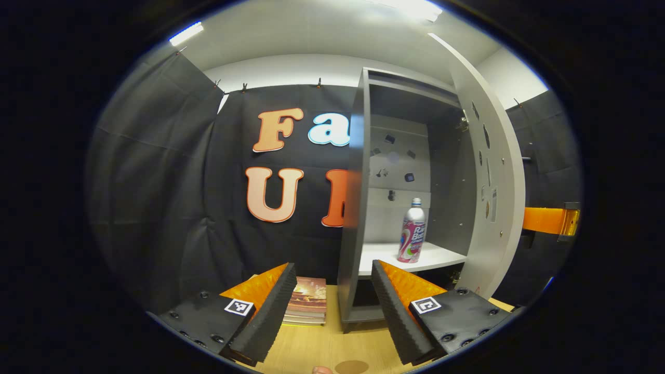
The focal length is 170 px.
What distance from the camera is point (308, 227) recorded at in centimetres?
77.8

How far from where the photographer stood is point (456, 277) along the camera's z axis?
33.7 cm

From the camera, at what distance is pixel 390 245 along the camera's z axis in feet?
1.886

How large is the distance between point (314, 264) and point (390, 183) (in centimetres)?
57.7

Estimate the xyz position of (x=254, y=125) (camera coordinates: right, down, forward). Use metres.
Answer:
(-0.457, -0.436, 0.843)

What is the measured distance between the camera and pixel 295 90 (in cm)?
86.7

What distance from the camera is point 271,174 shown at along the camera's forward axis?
81.2cm

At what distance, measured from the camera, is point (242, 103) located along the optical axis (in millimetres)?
853

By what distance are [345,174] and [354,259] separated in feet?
1.735

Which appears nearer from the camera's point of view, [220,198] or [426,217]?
[426,217]

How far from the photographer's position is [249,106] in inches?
33.64

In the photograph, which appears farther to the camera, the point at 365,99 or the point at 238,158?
the point at 238,158

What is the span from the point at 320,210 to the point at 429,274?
59.0cm

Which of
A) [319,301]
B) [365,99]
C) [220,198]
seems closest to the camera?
[365,99]

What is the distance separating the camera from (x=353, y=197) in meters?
0.442

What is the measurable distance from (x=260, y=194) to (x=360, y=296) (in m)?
0.708

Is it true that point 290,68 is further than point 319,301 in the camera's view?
Yes

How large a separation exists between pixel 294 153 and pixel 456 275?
0.916 meters

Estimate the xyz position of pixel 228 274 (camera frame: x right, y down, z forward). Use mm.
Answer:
(-641, 594, 762)

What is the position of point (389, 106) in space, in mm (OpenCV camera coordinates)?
(227, -373, 552)

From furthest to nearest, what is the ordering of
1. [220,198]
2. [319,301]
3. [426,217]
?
[220,198] → [426,217] → [319,301]

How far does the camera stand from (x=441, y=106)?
1.428ft

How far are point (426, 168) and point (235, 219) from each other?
1024 millimetres
